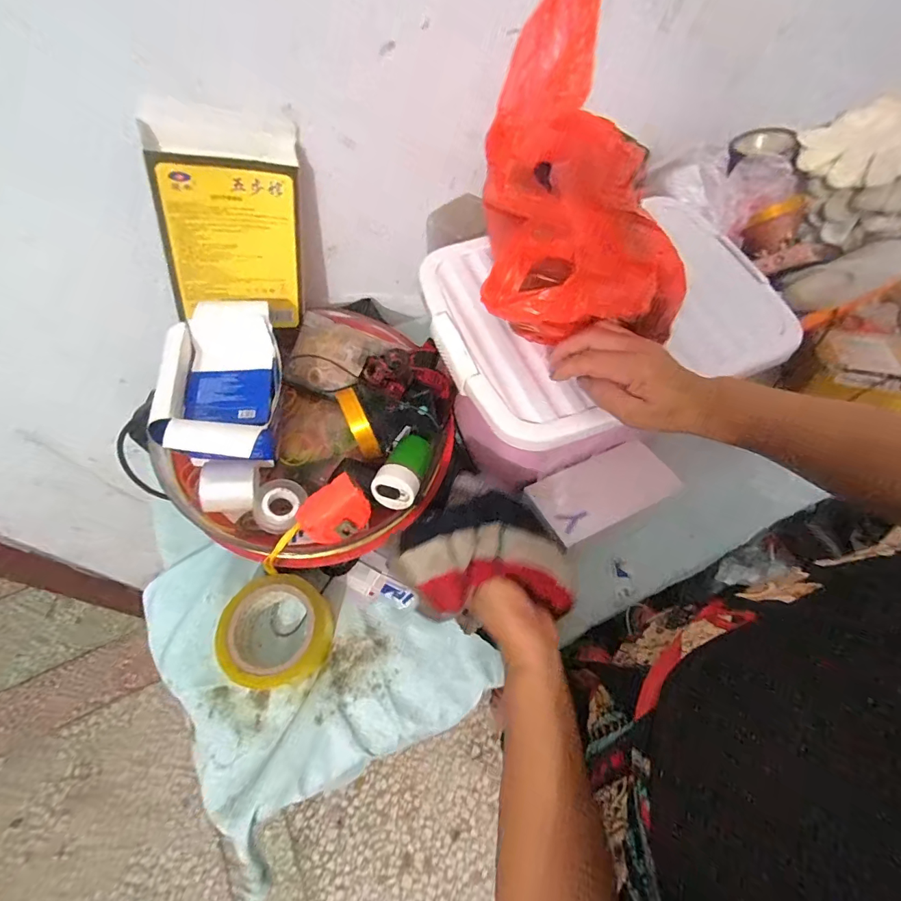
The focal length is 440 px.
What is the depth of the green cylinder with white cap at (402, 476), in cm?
49.8
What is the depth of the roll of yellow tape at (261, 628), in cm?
46.3
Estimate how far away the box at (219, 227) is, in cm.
47.2
